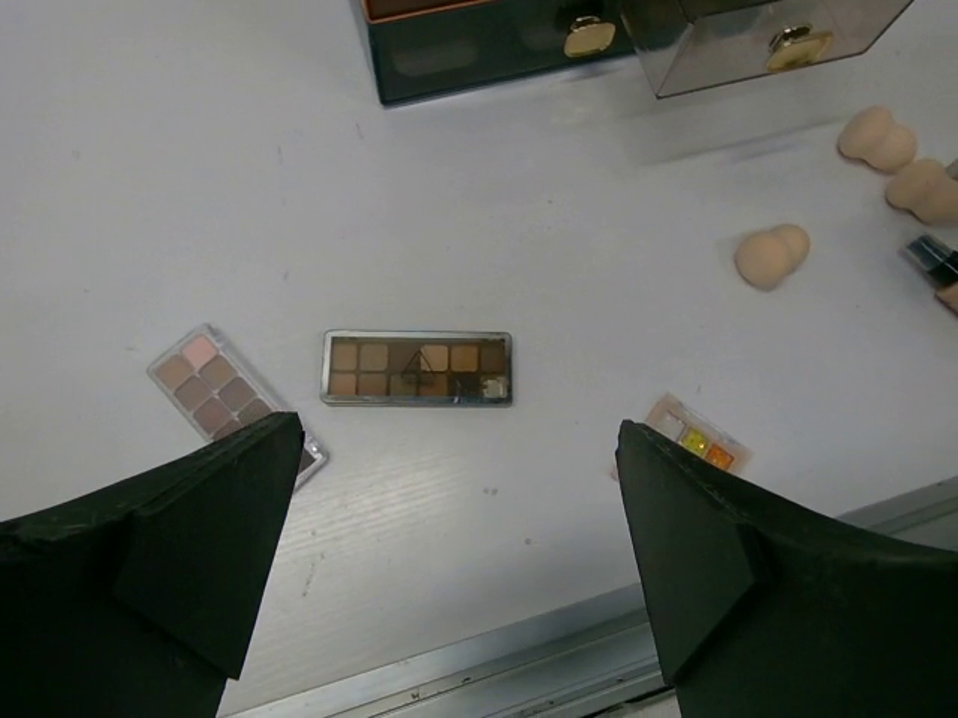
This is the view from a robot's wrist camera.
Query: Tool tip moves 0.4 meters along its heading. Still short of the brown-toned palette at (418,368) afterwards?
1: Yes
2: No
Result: 2: No
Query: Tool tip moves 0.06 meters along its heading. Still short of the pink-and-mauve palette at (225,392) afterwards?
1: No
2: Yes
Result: 2: Yes
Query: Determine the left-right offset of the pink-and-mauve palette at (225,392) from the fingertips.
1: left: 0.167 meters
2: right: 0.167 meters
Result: 1: left: 0.167 meters
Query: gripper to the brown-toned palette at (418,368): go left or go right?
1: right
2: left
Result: 2: left
